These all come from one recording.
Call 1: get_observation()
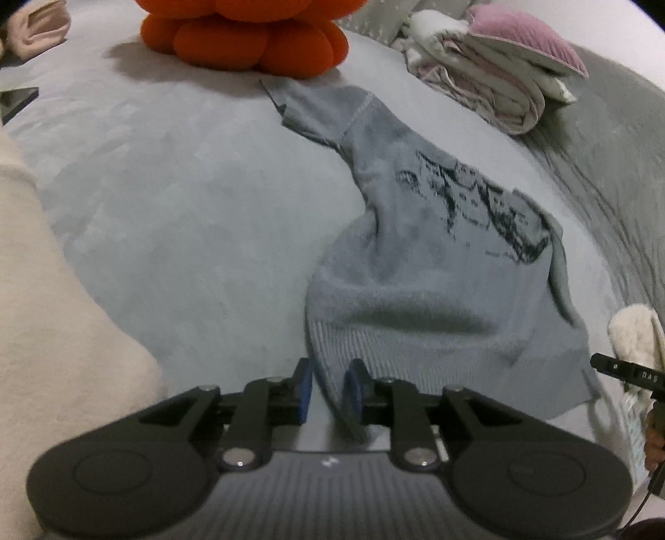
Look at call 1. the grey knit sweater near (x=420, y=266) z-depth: 24.2 cm
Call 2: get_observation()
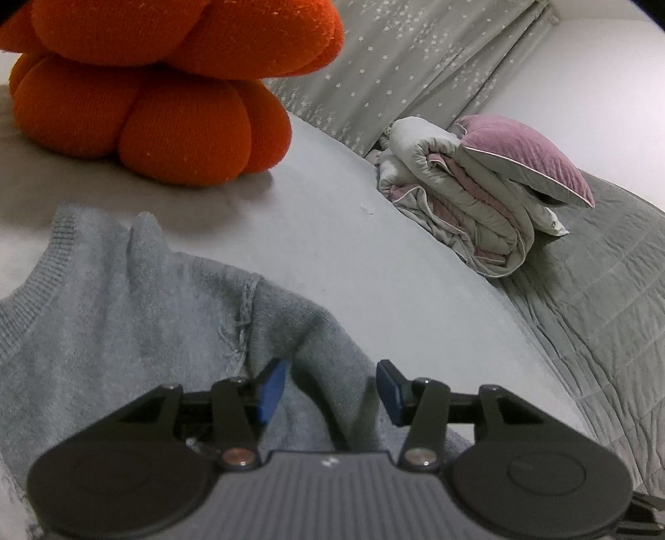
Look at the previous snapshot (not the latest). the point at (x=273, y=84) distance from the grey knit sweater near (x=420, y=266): 29.9 cm
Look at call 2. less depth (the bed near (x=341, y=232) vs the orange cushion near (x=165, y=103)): the orange cushion
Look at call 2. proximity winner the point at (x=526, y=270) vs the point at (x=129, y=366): the point at (x=129, y=366)
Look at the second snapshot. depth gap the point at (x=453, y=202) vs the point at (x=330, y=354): 59.6 cm
